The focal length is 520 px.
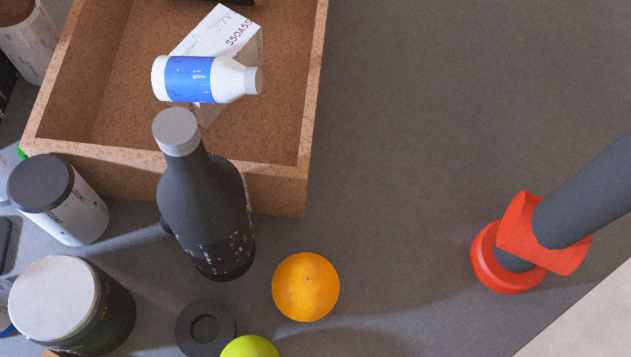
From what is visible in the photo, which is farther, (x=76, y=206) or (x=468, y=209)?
(x=468, y=209)

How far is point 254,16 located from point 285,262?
0.39m

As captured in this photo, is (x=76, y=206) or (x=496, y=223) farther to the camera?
(x=496, y=223)

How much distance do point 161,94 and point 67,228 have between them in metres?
0.18

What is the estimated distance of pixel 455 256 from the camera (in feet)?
2.09

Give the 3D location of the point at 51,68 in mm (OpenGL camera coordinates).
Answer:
(-293, 123, -578)

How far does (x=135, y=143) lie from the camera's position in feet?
2.22

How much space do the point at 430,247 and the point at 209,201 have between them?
0.32 m

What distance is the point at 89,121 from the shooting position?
0.67m

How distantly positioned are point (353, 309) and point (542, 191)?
295 mm

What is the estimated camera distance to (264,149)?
2.235 feet

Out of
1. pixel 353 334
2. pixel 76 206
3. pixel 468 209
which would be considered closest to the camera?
pixel 76 206

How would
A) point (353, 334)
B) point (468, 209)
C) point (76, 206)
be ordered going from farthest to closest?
point (468, 209), point (353, 334), point (76, 206)

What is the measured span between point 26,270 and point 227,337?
211mm

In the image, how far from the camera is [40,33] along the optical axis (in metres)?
0.63

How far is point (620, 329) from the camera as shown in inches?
52.01

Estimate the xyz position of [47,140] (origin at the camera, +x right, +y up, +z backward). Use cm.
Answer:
(-27.8, 3.9, -54.2)

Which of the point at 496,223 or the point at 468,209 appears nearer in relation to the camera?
the point at 496,223

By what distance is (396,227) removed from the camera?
64.9 cm

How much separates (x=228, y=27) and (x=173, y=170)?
0.33m

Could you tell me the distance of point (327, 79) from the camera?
2.409 ft

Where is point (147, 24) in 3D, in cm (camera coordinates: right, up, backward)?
(-24.3, 22.4, -75.4)

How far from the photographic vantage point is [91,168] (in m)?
0.57
